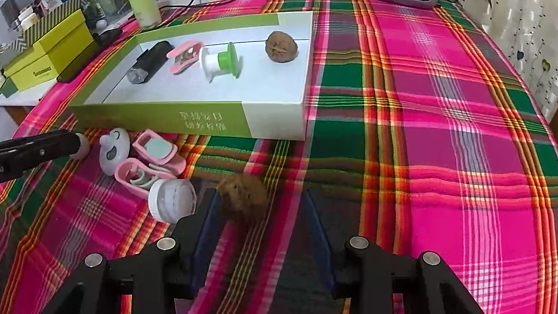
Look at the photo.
Does the walnut at pixel (280, 46) stretch wider than 0.05m?
no
Between the walnut at pixel (280, 46) and the plaid cloth at pixel (429, 147), what's the distance?
~0.155m
Camera distance of the plaid cloth at pixel (429, 147)?
~0.145m
